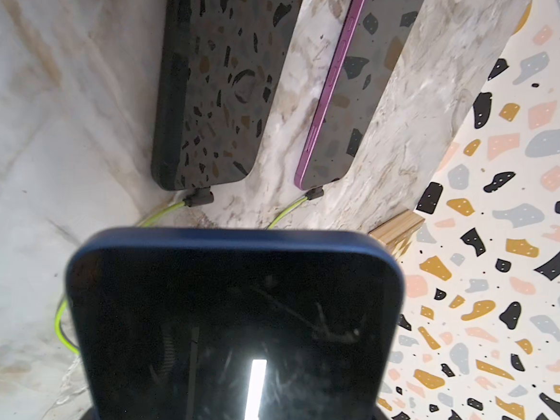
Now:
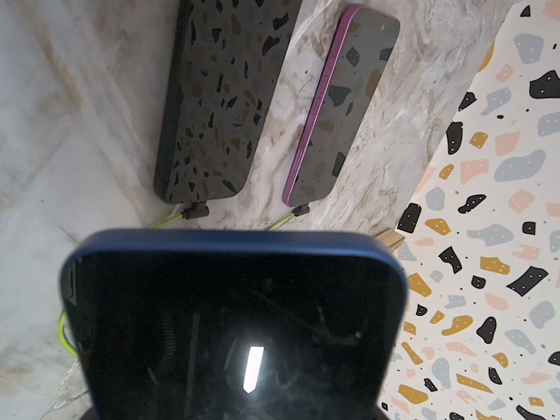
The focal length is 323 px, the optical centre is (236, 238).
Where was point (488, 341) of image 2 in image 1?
[512, 326]
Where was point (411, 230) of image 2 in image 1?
[431, 210]
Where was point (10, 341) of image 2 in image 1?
[4, 340]
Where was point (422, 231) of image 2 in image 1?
[443, 211]
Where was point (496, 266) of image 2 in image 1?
[523, 249]
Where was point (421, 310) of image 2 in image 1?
[439, 294]
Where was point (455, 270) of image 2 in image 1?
[478, 253]
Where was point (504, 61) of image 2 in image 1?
[543, 21]
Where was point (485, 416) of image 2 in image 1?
[505, 403]
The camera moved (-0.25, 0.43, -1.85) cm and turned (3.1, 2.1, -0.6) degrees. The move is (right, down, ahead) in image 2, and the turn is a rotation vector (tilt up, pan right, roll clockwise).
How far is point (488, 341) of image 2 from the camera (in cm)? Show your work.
In image 1: (512, 326)
Lens distortion: small, but non-square pixels can throw off triangulation
Depth: about 56.6 cm
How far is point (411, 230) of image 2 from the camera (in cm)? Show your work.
In image 1: (431, 210)
Lens distortion: small
Corrected for the turn = (431, 210) rotated by (-3.1, -2.1, 0.6) degrees = (415, 230)
Shift in x = 415 - 411 = 4 px, too small to triangulate
Depth: about 61.3 cm
